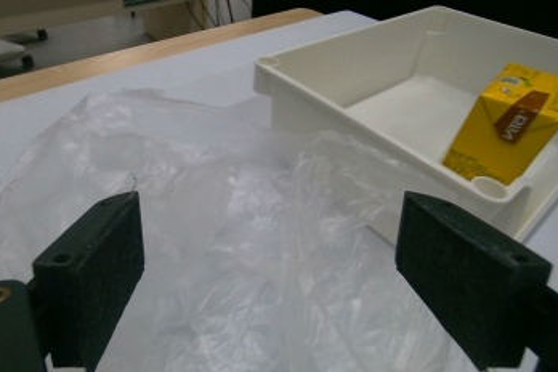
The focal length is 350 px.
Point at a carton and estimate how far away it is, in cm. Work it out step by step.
Position in the image: (507, 124)
Endpoints: (478, 98), (540, 149)
Apparent span = √((540 - 478)² + (149 - 98)²) = 80 px
True span ≈ 4.1 cm
Depth = focal length · true span / apparent span = 350 · 4.1 / 80 = 17.9 cm
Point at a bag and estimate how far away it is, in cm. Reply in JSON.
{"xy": [231, 241], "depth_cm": 23.9}
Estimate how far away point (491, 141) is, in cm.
19.8
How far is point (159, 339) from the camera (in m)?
0.184
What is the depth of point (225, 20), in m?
1.789
